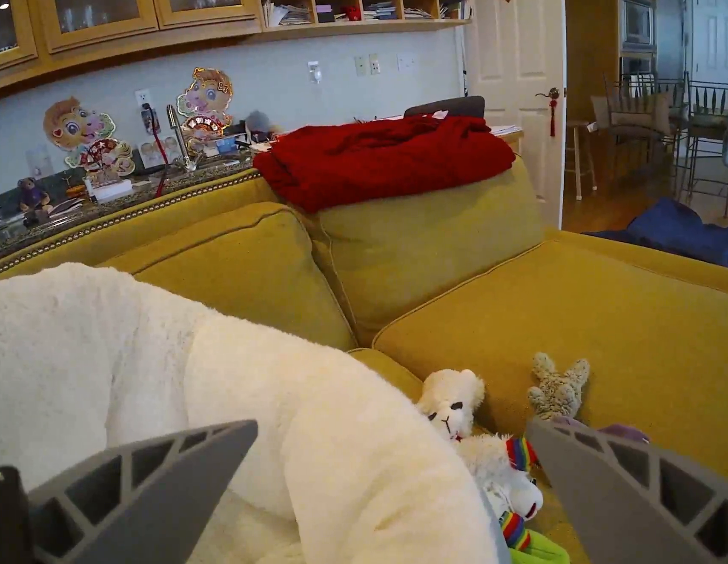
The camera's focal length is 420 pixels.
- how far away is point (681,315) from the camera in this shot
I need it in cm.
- 61.8 cm from the camera.
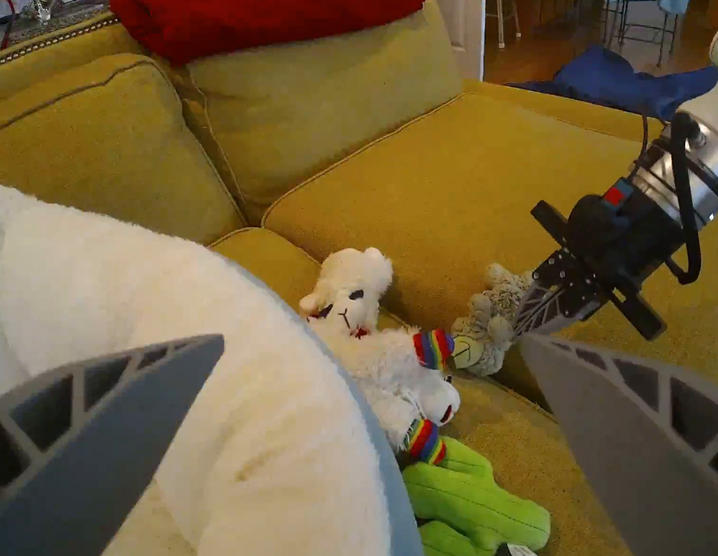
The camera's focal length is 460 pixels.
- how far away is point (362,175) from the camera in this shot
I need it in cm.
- 69.8 cm from the camera.
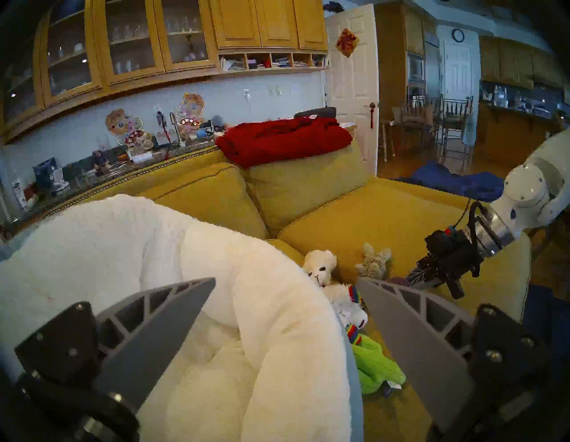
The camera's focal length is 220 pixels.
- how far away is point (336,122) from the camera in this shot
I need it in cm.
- 98.8 cm from the camera.
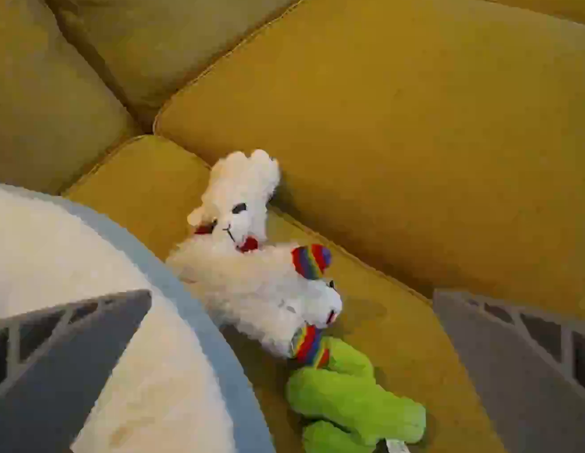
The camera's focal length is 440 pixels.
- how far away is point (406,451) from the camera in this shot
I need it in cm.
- 30.4 cm from the camera.
